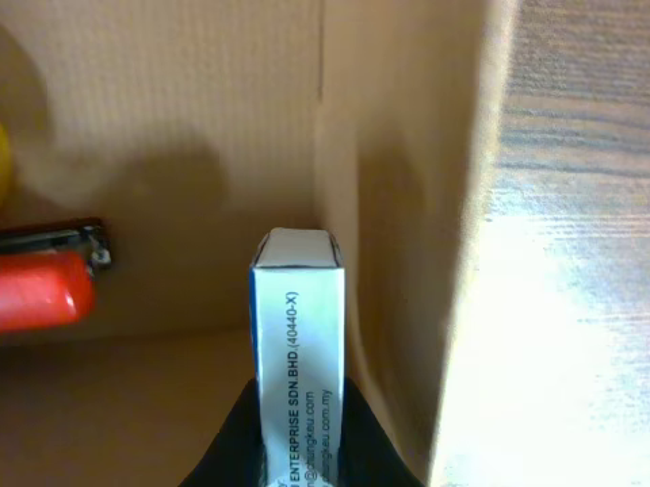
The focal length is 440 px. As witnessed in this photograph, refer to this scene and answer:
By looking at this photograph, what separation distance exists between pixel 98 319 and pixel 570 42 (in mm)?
204

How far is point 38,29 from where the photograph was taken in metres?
0.126

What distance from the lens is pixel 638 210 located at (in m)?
0.197

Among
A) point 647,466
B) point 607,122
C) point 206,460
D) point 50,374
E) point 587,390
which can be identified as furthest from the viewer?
point 647,466

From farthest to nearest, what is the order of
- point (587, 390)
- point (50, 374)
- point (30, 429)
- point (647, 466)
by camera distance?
point (647, 466) > point (587, 390) > point (50, 374) > point (30, 429)

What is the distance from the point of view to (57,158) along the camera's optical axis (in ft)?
0.461

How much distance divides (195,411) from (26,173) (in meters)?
0.095

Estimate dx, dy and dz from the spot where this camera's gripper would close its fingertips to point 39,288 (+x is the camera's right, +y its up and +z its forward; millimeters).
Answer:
(-72, 22, 20)

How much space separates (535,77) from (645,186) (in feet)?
0.248

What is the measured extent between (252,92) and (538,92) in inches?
4.20

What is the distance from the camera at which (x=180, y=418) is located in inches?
5.01

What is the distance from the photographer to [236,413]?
7.4cm

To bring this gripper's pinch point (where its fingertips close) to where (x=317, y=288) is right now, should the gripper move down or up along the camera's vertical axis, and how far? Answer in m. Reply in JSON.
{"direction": "up", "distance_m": 0.027}

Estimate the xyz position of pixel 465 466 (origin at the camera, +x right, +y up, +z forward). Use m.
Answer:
(0.076, -0.121, 0.241)

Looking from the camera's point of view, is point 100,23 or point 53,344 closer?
point 100,23

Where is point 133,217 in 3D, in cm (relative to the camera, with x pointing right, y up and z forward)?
(-6.8, 0.9, 15.3)

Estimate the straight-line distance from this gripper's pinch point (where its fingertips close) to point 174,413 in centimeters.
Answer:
5.6

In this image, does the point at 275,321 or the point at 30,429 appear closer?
the point at 275,321

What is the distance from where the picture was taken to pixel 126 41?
0.434 ft

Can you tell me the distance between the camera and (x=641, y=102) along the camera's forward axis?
0.582 ft

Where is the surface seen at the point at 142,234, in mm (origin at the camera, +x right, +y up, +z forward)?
(-66, 3, 156)

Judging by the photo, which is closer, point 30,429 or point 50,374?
point 30,429

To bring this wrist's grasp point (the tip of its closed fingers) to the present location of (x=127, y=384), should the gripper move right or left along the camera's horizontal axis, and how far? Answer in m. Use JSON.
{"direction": "left", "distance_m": 0.060}

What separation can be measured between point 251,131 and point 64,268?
0.073m

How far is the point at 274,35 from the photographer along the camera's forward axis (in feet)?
0.461

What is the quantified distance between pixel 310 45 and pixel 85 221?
0.317ft

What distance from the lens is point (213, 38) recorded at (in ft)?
0.449
